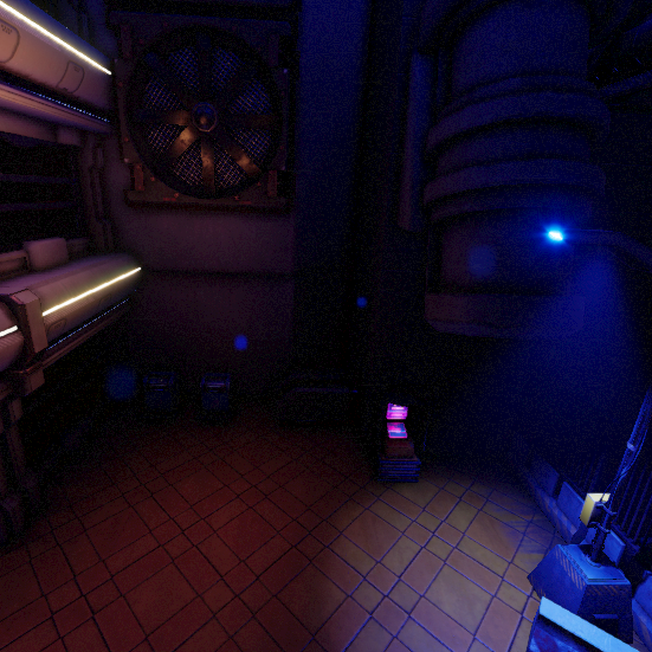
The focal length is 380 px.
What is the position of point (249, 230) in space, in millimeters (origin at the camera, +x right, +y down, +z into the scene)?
(-2191, -2708, 10538)

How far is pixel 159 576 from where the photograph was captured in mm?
6518

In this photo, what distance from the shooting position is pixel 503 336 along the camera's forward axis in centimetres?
629

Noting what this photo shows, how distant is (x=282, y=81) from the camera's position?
28.2ft

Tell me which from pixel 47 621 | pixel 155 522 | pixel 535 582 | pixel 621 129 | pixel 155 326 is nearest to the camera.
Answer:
pixel 47 621

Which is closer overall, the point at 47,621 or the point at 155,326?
the point at 47,621

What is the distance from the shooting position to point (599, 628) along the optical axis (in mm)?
5479

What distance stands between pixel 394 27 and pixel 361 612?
1128cm

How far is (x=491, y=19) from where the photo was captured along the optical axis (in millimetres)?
6146

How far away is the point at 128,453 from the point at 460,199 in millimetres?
9481

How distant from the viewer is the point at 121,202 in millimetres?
10045

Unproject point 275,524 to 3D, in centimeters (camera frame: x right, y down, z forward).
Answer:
(-105, 404, 773)

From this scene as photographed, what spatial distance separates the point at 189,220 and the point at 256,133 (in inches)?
117

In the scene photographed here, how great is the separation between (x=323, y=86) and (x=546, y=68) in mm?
6022

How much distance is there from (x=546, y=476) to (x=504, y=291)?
4.95 metres

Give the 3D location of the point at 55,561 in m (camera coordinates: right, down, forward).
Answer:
(-4.84, 4.19, 6.61)

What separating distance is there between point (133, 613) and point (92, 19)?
12.4 meters

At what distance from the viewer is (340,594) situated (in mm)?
6505

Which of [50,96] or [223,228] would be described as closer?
[50,96]

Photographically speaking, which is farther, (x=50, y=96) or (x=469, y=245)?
(x=50, y=96)

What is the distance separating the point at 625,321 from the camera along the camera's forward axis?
954 cm

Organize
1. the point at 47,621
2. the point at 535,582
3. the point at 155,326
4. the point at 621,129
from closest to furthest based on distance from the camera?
the point at 47,621 < the point at 535,582 < the point at 621,129 < the point at 155,326

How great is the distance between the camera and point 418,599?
6549 mm
